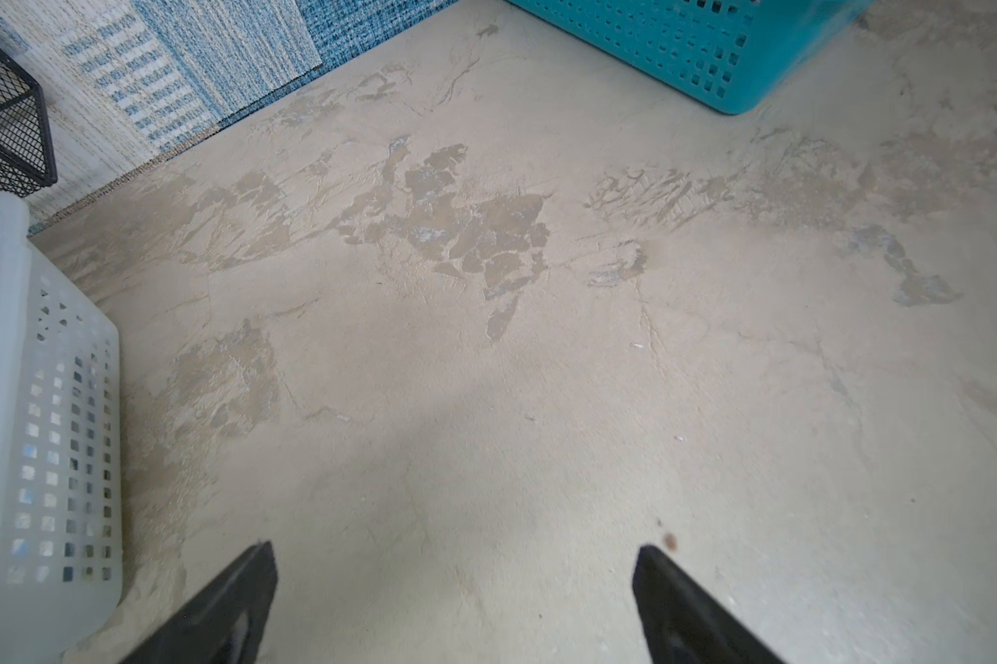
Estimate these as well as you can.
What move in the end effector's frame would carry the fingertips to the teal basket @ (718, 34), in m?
Right: 0.18 metres; up: 0.12 metres; forward: 0.24 metres.
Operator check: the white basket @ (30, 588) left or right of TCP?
Left.
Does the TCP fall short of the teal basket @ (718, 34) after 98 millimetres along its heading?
Yes.
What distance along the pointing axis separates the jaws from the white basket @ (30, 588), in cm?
4 centimetres.
